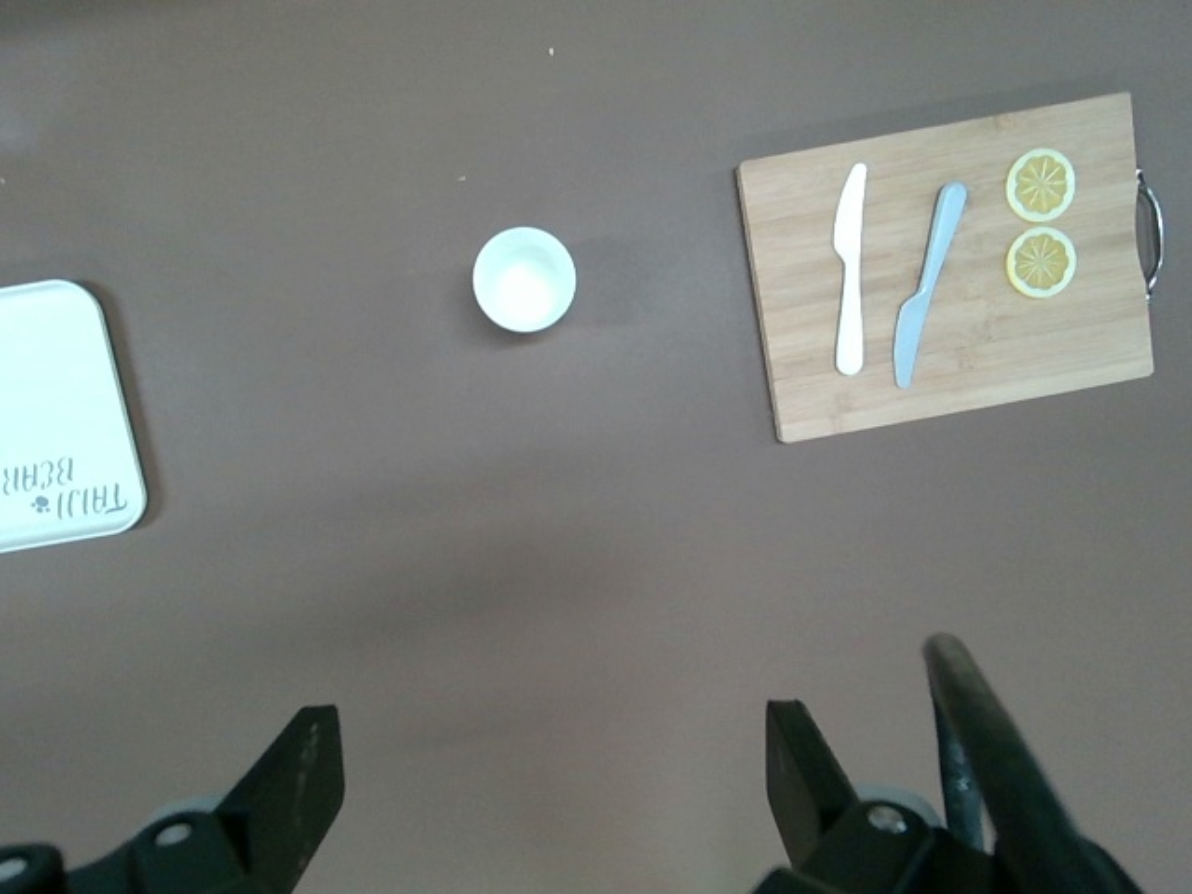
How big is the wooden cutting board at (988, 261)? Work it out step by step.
Physical size ≈ 33.0 cm
Edges: (756, 303), (1134, 235)
Size in pixels = √((1134 − 756)² + (303 − 235)²) = 384 px
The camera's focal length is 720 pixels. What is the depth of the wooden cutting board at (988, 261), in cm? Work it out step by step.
Depth = focal length × physical size ÷ size in pixels = 720 × 33.0 ÷ 384 = 61.9 cm
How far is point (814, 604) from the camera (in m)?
0.653
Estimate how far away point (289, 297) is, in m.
0.614
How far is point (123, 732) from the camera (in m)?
0.659
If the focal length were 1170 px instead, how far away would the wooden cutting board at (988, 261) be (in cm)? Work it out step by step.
Depth = focal length × physical size ÷ size in pixels = 1170 × 33.0 ÷ 384 = 100.5 cm
